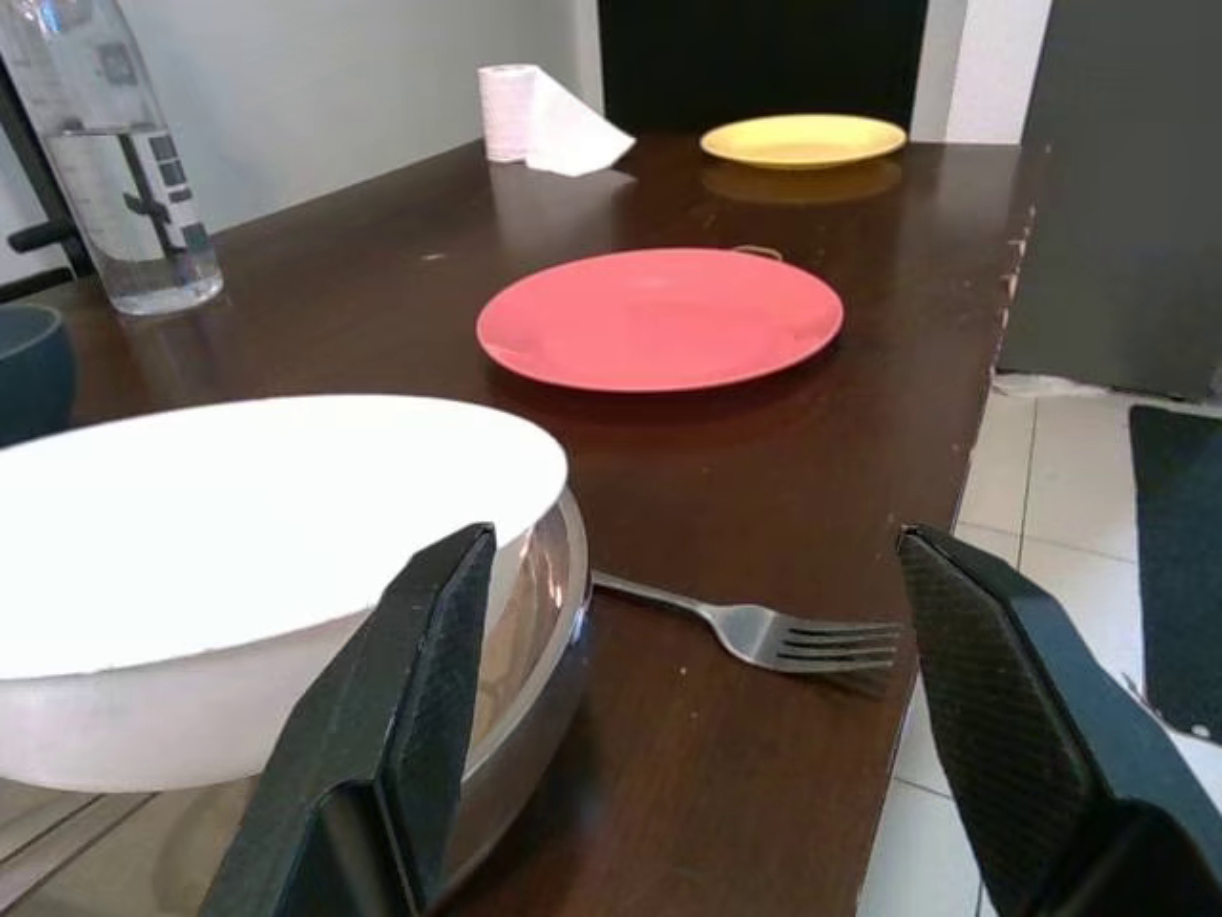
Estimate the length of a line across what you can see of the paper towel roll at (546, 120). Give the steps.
Physical span: about 16.9 cm
Endpoints: (481, 108), (631, 136)
Span in the image = sqrt((631 - 481)^2 + (136 - 108)^2) = 153 px
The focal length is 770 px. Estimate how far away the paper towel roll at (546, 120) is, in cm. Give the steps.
Depth = focal length * physical span / span in the image = 770 * 16.9 / 153 = 85.1 cm
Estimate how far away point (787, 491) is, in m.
0.31
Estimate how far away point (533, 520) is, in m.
0.15
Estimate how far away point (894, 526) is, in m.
0.28
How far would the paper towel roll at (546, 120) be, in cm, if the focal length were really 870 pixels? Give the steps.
Depth = focal length * physical span / span in the image = 870 * 16.9 / 153 = 96.1 cm
